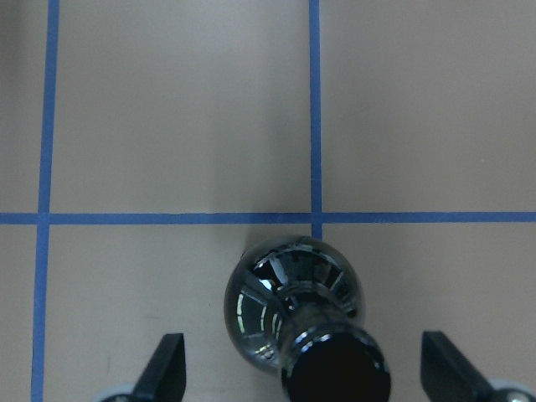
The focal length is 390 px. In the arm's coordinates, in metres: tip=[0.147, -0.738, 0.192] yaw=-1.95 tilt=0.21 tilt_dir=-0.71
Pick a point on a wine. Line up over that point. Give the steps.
Wine: at (289, 301)
Going straight down, the gripper lands at: (300, 341)
Offset right in the picture ≈ -0.006 m
Offset up in the picture ≈ 0.017 m
Picture right, in the arm's axes = (cos(yaw), sin(yaw)) = (cos(-1.95), sin(-1.95)) = (-0.370, -0.929)
Picture up, in the arm's axes = (-sin(yaw), cos(yaw)) = (0.929, -0.370)
Move = offset right × picture right + offset up × picture up = -0.006 × (-0.370, -0.929) + 0.017 × (0.929, -0.370) = (0.018, -0.001) m
Target = tip + move = (0.147, -0.738) + (0.018, -0.001) = (0.165, -0.739) m
Length of the move = √(0.018² + (-0.001)²) = 0.018 m
Lined up before the move (within 0.02 m)? 0.018 < 0.02, so yes
